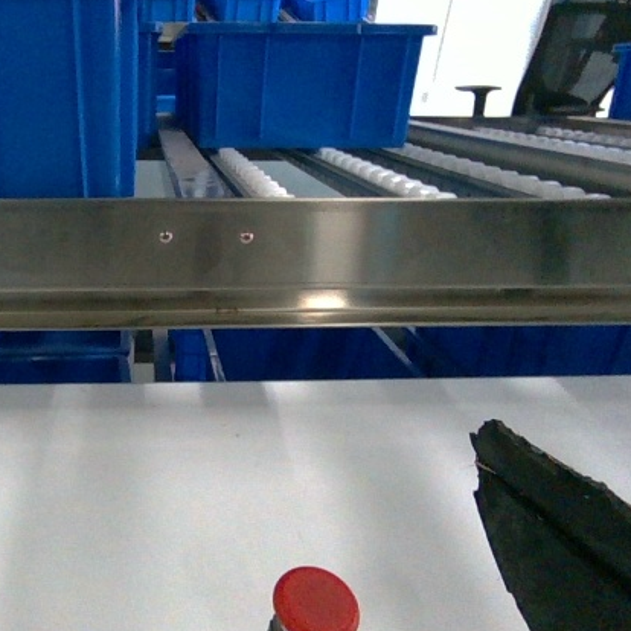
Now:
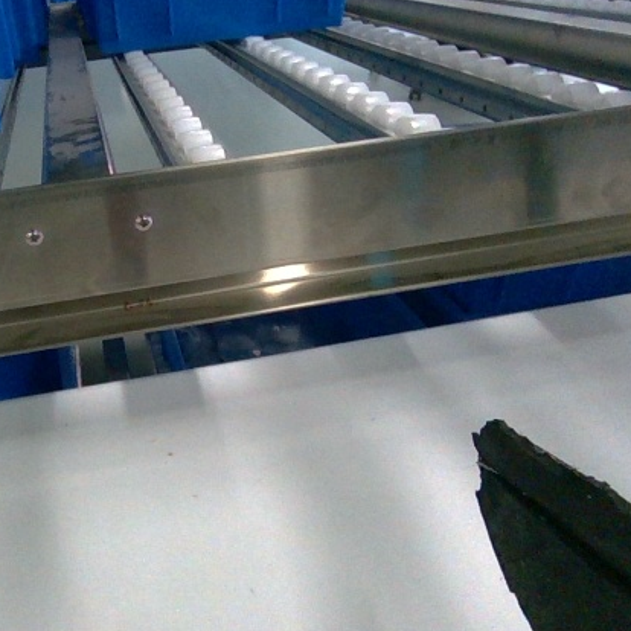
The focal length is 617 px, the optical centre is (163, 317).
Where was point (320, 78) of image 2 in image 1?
[383, 177]
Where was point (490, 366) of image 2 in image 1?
[513, 410]
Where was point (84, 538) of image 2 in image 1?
[164, 483]
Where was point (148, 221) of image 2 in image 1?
[249, 237]
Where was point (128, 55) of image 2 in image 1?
[222, 150]
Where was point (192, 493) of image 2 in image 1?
[254, 464]
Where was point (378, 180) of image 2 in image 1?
[426, 229]
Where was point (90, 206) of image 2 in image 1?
[210, 218]
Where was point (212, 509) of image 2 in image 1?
[270, 477]
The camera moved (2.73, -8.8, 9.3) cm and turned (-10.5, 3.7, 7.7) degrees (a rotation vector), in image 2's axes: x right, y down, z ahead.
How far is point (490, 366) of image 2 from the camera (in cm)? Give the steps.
Same point in image 1: (513, 410)
Lens distortion: small
With the camera's turn undone = (513, 410) rotated by (10.5, -3.7, -7.7) degrees = (462, 252)
Shift in y = 252 - 366 = -114 px
Pixels from centre = 252 - 317 = -65 px
Depth = (focal length × move down - pixels from centre × move ahead) / shift = (617 × (-8.8) - (-65) × 9.3) / (-114) = (-5429.6 - (-604.5)) / (-114) = -4825.1 / (-114) = 42.3 cm
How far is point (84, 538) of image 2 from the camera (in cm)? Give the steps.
Same point in image 1: (164, 483)
Lens distortion: small
With the camera's turn undone = (164, 483) rotated by (10.5, -3.7, -7.7) degrees = (139, 368)
Shift in y = 368 - 538 = -170 px
Pixels from centre = 368 - 317 = 51 px
Depth = (focal length × move down - pixels from centre × move ahead) / shift = (617 × (-8.8) - 51 × 9.3) / (-170) = (-5429.6 - 474.3) / (-170) = -5903.9 / (-170) = 34.7 cm
